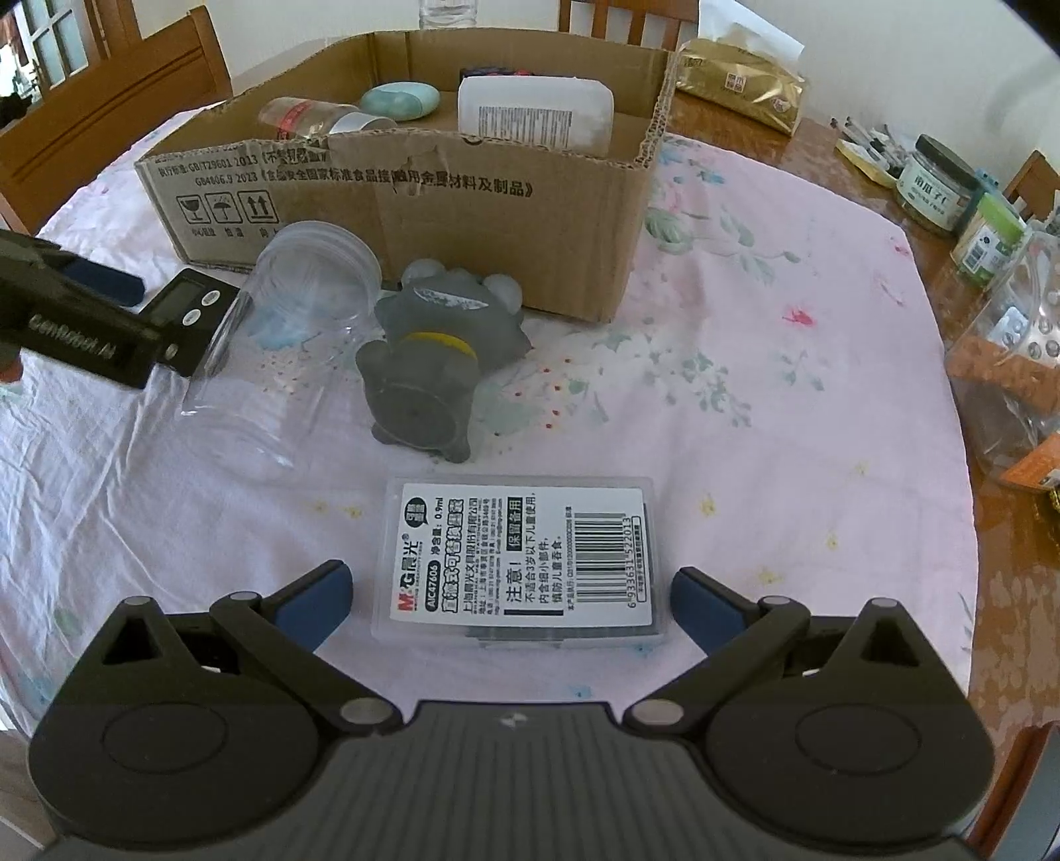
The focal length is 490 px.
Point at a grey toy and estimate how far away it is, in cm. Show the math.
Pixel: (450, 327)
Edge pixels: (406, 445), (473, 275)
Size in the image = √((473 − 406)² + (445 − 275)²) = 183 px
Real size ≈ 6.2 cm
Distance from the camera = focal length × real size ÷ size in the image = 490 × 6.2 ÷ 183 = 16.6 cm
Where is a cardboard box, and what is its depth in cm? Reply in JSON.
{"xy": [557, 222], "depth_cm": 15.6}
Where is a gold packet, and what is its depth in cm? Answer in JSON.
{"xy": [727, 76], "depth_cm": 33.1}
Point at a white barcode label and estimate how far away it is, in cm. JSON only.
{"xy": [542, 126], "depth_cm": 21.7}
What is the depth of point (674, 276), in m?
0.219
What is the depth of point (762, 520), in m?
0.159
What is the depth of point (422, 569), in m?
0.144
